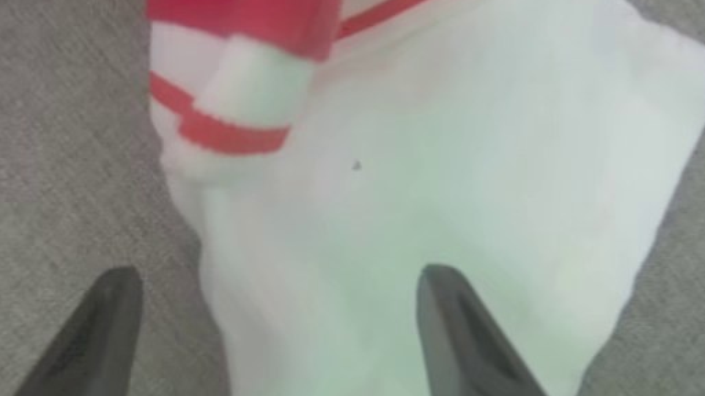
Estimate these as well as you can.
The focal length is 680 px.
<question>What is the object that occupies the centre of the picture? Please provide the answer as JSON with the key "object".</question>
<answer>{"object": "white cloth"}</answer>
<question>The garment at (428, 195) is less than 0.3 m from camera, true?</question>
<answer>yes</answer>
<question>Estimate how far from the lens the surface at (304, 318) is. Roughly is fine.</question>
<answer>0.13 m</answer>
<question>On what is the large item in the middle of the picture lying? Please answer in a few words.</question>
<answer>On a grey, textured surface</answer>
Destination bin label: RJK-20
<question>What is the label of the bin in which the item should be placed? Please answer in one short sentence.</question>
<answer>The destination bin is labelled RJK-20.</answer>
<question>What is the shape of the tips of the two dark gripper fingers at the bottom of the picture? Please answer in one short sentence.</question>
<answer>The tips of the fingers are rounded.</answer>
